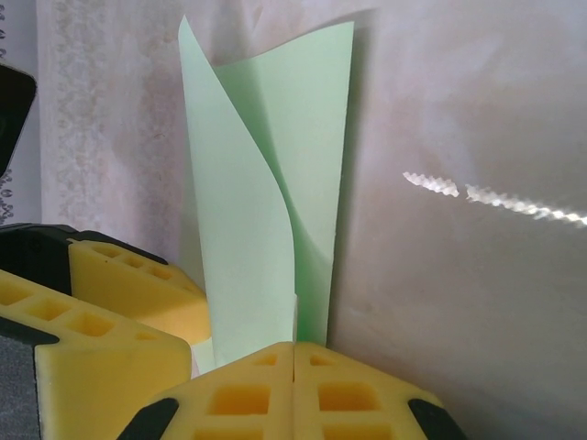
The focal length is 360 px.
Projected onto the approach axis, the distance from the fingertips to the paper near (268, 114) comes to 0.044 metres.
The lateral move that lines the hand up with the paper near (268, 114) is 0.008 metres left.
Going by the hand-eye camera, the hand must shift toward the paper near (268, 114) up.
